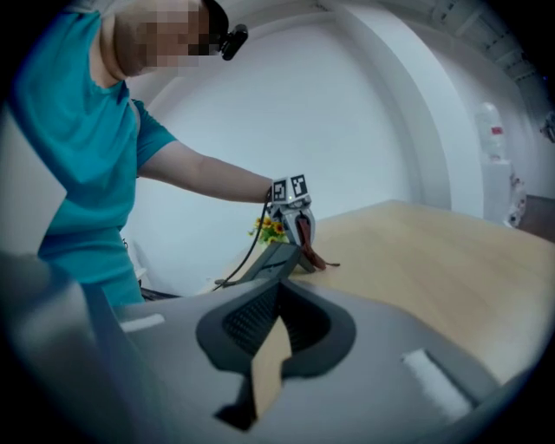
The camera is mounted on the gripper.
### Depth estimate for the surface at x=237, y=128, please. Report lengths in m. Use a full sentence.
The distance between the lens and the surface at x=237, y=128 is 0.827 m.

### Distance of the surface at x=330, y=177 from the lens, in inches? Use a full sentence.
The z-distance from the camera to the surface at x=330, y=177 is 30.8 in.

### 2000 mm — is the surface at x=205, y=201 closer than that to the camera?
Yep

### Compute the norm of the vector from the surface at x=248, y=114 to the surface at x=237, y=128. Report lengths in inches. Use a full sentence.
The surface at x=248, y=114 and the surface at x=237, y=128 are 5.3 in apart.

